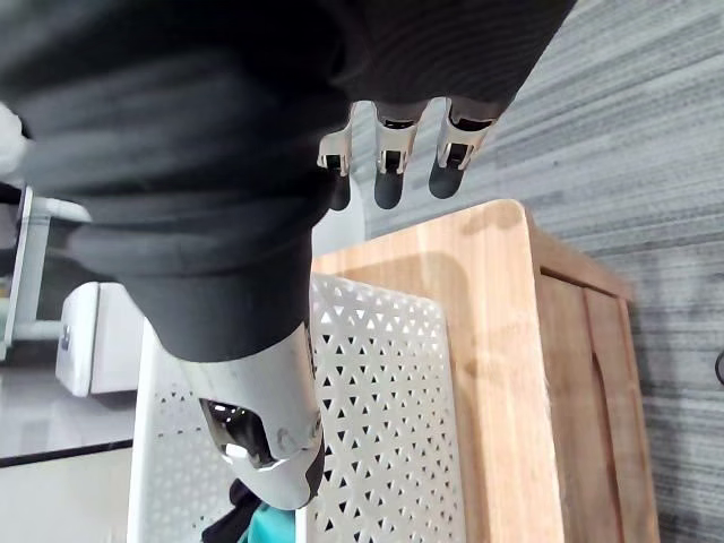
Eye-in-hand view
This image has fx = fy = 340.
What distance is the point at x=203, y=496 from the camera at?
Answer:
Roughly 31.1 cm.
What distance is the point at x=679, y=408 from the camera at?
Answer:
Roughly 45.4 cm.
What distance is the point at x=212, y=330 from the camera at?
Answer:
Roughly 6.2 cm.
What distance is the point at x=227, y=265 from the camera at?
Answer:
Roughly 5.4 cm.
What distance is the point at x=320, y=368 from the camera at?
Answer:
Roughly 18.5 cm.
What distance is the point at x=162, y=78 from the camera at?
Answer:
Roughly 4.5 cm.
